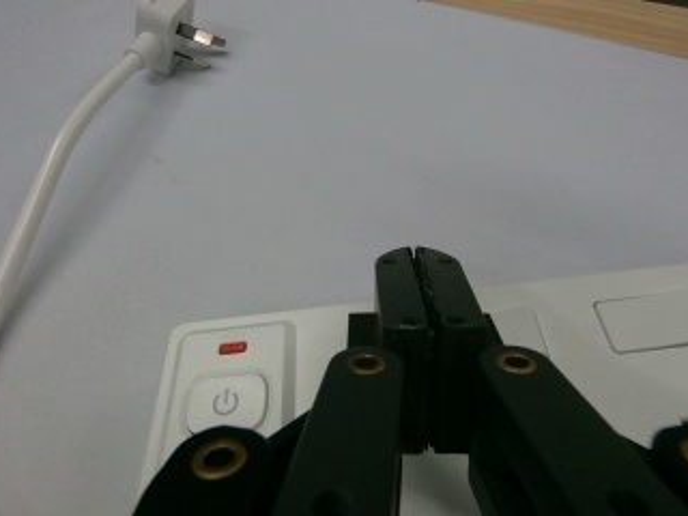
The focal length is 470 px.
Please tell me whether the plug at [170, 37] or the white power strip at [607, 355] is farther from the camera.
The plug.
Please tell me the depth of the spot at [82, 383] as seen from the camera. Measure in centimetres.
About 14.4 centimetres.
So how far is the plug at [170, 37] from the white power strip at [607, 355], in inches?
About 9.1 inches.
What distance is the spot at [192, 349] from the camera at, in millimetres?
About 117 millimetres.
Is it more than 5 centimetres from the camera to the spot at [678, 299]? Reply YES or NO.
YES.
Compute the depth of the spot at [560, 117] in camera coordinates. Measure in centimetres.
About 19.2 centimetres.
